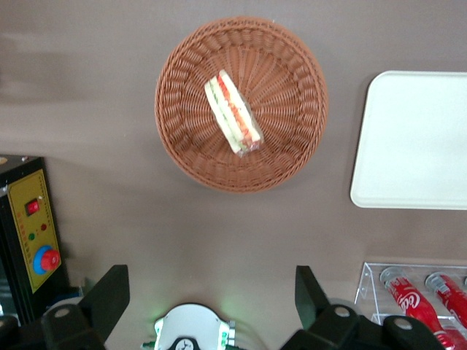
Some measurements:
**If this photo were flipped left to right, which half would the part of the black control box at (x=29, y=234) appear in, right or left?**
Right

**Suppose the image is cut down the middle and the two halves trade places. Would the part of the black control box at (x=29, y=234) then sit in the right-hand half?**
Yes

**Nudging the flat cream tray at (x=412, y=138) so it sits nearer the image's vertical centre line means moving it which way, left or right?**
Left

